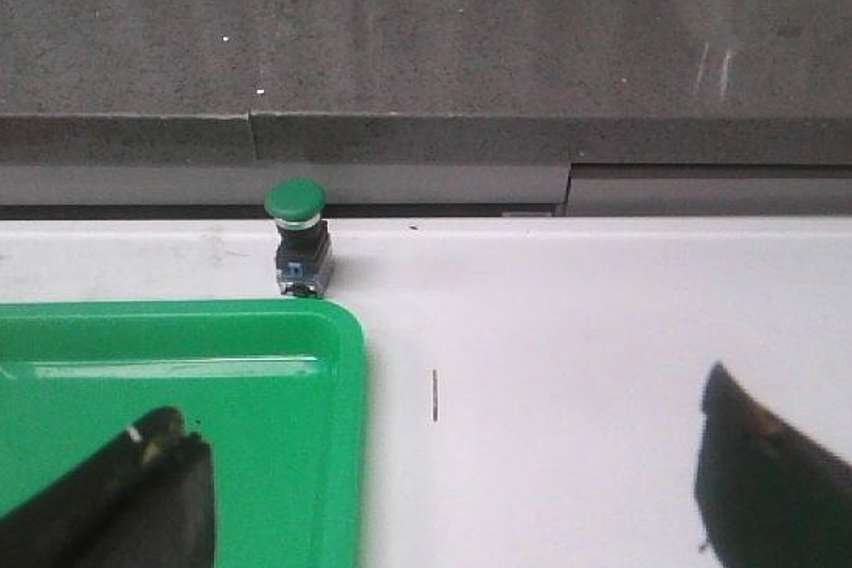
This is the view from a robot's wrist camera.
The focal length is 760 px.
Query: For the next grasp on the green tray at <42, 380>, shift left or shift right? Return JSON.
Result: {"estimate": "left"}
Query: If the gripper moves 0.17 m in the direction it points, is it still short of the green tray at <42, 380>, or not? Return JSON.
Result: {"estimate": true}
